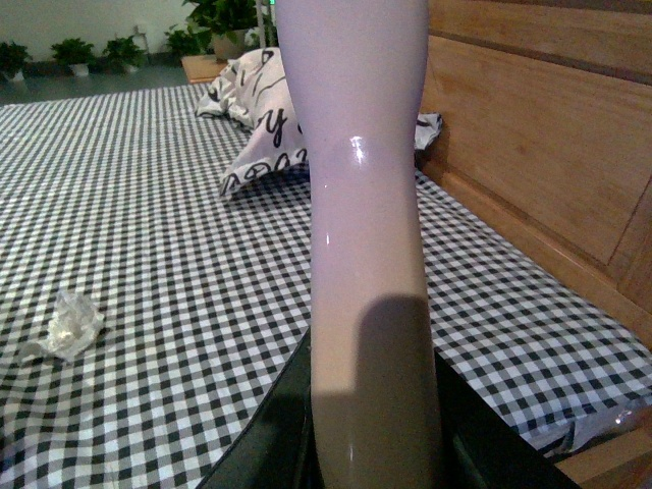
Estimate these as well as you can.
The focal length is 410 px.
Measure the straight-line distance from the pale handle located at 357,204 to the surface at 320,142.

around 0.019m

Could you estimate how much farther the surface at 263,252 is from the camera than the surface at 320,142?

around 0.511m

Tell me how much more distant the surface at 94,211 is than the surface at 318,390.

around 0.638m

